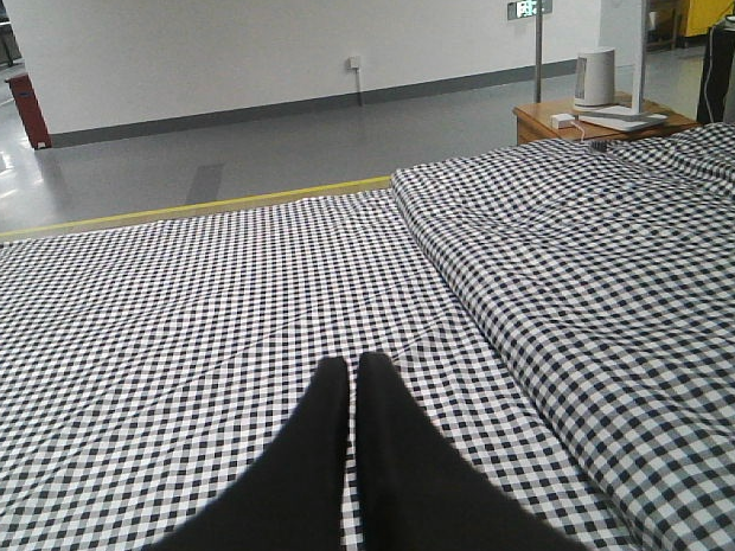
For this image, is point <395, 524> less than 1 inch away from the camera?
no
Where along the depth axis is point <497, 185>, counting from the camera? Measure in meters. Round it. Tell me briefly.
From the lens, point <497, 185> is about 1.27 meters away.
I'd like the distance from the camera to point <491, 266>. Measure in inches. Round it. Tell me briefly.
Seen from the camera, point <491, 266> lies at a depth of 37 inches.
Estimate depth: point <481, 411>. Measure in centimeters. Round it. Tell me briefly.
Point <481, 411> has a depth from the camera of 76 centimeters.
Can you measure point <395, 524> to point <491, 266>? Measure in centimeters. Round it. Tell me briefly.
The distance from point <395, 524> to point <491, 266> is 91 centimeters.
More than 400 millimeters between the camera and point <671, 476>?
yes
